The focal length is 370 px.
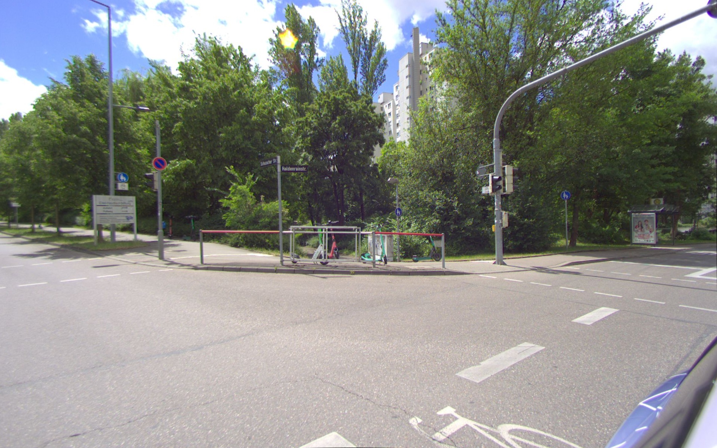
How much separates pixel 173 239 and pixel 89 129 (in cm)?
652

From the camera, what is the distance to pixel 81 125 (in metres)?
15.3

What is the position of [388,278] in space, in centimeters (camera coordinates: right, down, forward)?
(85, 137, 902)

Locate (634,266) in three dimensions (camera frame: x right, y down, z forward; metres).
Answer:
(9.03, 1.46, 11.94)

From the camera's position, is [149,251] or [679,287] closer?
[679,287]

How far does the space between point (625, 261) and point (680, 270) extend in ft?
8.37

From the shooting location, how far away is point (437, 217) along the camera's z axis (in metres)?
20.3

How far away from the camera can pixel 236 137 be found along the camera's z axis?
69.9 ft

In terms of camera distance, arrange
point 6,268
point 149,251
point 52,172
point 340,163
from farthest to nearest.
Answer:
1. point 340,163
2. point 52,172
3. point 149,251
4. point 6,268

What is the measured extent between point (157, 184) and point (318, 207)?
569 inches

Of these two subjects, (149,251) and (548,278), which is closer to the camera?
(548,278)

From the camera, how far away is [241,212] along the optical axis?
18.4m

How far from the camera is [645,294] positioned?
744 centimetres

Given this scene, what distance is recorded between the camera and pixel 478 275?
32.0 feet

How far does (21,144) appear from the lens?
15221mm

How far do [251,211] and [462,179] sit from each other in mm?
11719

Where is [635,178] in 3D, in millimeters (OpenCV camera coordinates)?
(15177, -2148, 19959)

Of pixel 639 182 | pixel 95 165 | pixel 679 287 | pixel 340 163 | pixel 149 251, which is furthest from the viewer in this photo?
pixel 340 163

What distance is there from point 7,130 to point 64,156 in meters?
2.34

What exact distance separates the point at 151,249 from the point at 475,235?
49.5 ft

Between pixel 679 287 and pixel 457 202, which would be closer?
pixel 679 287

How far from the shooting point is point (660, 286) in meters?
8.45

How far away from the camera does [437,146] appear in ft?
69.2
